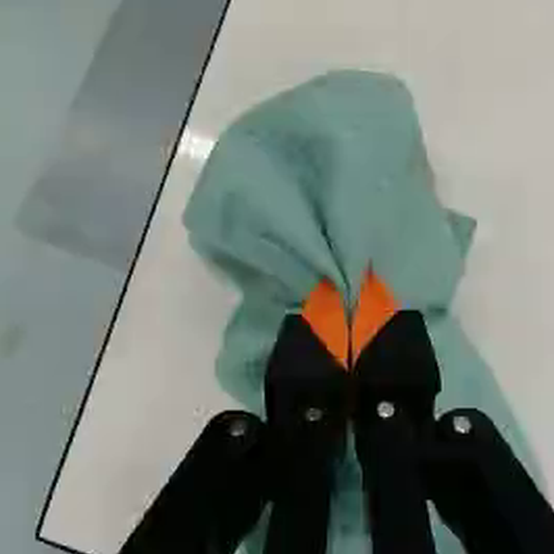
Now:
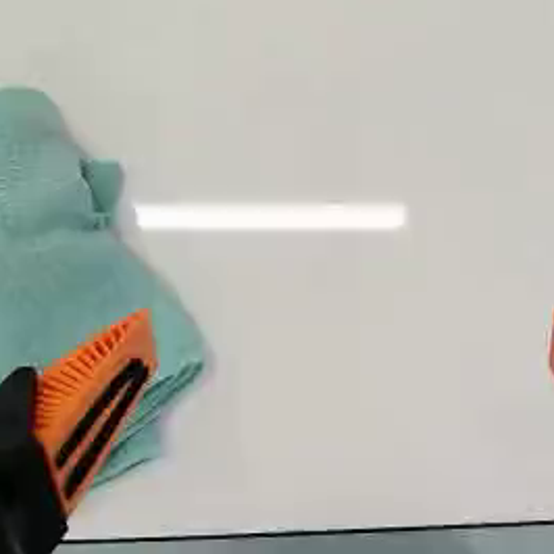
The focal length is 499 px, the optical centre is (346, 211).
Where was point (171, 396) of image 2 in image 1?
hidden
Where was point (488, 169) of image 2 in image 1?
out of view
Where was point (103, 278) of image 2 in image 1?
[468, 372]
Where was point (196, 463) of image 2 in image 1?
out of view
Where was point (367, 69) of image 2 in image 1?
out of view
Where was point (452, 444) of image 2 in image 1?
out of view
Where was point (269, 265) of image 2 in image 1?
out of view
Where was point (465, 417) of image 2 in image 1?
out of view
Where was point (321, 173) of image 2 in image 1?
out of view
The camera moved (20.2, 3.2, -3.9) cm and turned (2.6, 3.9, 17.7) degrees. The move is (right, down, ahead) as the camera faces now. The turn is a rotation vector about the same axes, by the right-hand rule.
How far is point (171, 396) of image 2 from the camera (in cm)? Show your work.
Match in image 1: hidden, so can't triangulate
Depth ≈ 28.8 cm
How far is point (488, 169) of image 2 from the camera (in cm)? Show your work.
Match in image 1: out of view, so can't triangulate
Depth ≈ 32.4 cm
